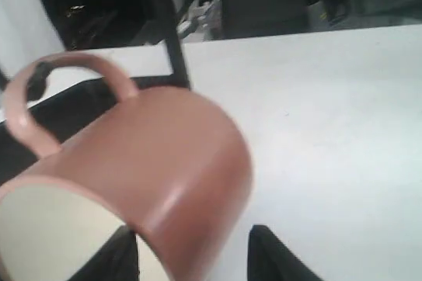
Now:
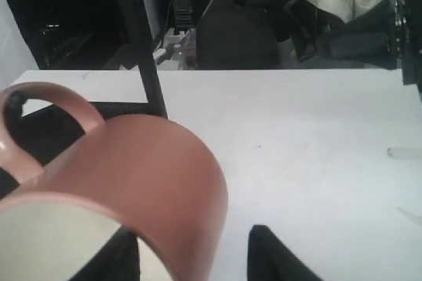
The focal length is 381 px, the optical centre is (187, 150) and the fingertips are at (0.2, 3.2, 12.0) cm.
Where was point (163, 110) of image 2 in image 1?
[188, 81]
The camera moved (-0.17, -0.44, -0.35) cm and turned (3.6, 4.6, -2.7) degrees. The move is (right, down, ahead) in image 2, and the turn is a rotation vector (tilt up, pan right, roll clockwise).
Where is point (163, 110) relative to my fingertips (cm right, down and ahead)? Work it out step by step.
Match in image 1: (188, 81)
Lens distortion: small
Without the rotation = (188, 81) rotated by (-3.6, -4.6, 2.7) degrees = (160, 105)
Shift in y = 105 - 110 = -5 px, too small to triangulate
Depth by eye ~ 31.4 cm
Right of the camera = (x - centre x) * depth / focal length = (163 - 187) * 31.4 / 381 = -2.0 cm
Down from the camera = (y - centre y) * depth / focal length = (110 - 150) * 31.4 / 381 = -3.3 cm
Offset = (right, down, depth) - fingertips = (-2.0, -3.3, 31.4) - (0.2, 3.2, 12.0) = (-2.2, -6.5, 19.4) cm
Between the fingers? no
